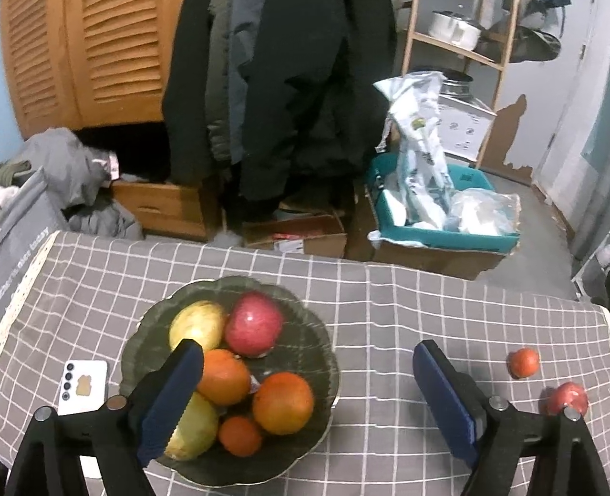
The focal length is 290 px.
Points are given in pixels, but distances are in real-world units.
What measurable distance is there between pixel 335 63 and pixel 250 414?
60.2 cm

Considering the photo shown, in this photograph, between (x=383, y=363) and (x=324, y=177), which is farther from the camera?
(x=324, y=177)

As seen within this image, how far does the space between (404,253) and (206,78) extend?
0.53 meters

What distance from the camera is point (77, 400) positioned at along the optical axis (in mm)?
241

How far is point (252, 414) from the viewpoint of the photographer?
264 millimetres

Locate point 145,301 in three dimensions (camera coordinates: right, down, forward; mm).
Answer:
(-226, 74, 365)

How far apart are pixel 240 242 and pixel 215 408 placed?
0.69 m

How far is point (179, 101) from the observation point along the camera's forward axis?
51.2cm

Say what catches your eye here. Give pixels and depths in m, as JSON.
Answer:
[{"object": "white phone", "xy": [83, 386], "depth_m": 0.258}, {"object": "grey checked tablecloth", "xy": [404, 302], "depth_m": 0.377}, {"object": "dark green scalloped plate", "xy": [309, 335], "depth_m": 0.320}]

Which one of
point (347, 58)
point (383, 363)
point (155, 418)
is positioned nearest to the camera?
point (155, 418)

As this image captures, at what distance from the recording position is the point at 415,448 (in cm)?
24.7

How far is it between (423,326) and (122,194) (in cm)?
90.2

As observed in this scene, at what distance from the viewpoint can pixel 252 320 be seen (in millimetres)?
294

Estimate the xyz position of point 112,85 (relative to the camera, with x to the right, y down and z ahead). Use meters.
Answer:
(-0.489, -0.423, 0.542)

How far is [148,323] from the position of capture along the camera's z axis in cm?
30.3

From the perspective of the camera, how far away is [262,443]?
243 mm

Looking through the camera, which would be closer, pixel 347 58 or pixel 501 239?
pixel 347 58

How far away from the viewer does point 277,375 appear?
0.869 ft
